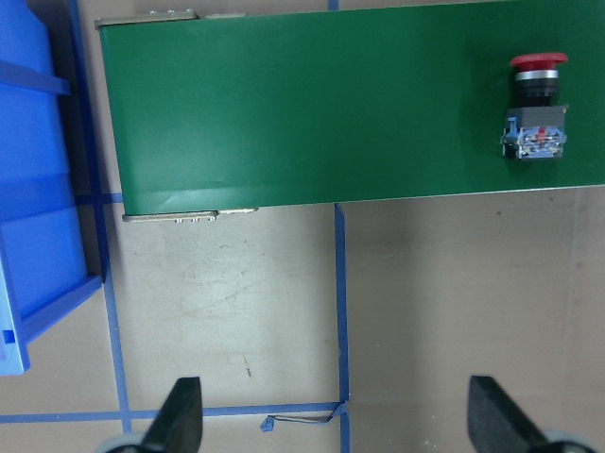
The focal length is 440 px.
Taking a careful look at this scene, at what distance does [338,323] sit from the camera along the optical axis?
1.543 ft

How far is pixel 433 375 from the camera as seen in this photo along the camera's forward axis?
1.596 ft

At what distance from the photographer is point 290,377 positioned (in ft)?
1.579

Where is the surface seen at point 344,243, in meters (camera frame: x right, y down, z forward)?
(0.035, 0.018, 0.453)

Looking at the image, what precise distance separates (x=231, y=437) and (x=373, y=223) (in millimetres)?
287

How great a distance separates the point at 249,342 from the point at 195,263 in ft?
0.335

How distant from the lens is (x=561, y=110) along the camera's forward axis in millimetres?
344

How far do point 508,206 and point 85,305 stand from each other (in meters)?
0.448

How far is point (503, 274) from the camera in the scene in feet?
1.518

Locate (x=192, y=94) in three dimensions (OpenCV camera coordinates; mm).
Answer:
(-96, -108, 361)

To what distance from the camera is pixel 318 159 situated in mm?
370

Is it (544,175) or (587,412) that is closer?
(544,175)

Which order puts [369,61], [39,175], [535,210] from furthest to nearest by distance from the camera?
[535,210] > [39,175] > [369,61]

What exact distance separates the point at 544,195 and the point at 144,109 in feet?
1.270

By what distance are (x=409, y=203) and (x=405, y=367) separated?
182 mm

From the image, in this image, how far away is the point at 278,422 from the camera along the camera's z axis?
0.488 meters

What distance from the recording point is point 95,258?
1.486ft

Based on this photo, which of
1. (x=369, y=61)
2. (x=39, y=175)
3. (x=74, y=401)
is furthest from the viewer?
(x=74, y=401)

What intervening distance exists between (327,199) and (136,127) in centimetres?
16.9

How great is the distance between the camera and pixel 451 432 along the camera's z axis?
49.9 cm

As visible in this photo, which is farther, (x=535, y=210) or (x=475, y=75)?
(x=535, y=210)

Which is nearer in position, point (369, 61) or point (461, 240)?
point (369, 61)

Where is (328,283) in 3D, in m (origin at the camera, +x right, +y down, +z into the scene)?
(0.019, 0.059, 0.461)
